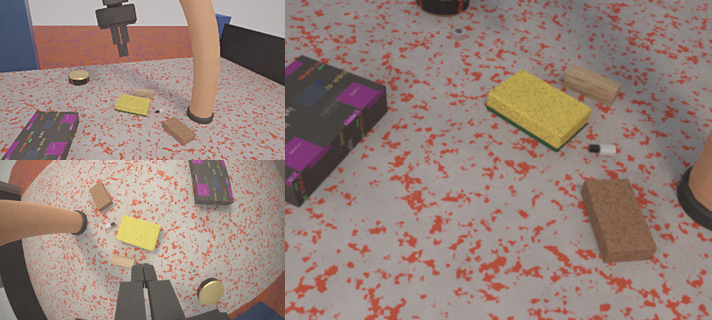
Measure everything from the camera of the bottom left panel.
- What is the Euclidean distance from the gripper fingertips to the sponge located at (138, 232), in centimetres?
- Looks like 15.6 cm.
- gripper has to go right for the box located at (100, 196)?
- no
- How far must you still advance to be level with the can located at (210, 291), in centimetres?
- 5.5 cm or so.
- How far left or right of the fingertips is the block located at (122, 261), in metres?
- 0.047 m left.
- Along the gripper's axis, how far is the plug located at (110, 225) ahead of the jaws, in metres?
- 0.198 m or so.
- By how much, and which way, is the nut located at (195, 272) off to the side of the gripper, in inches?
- That's 6.4 in right.
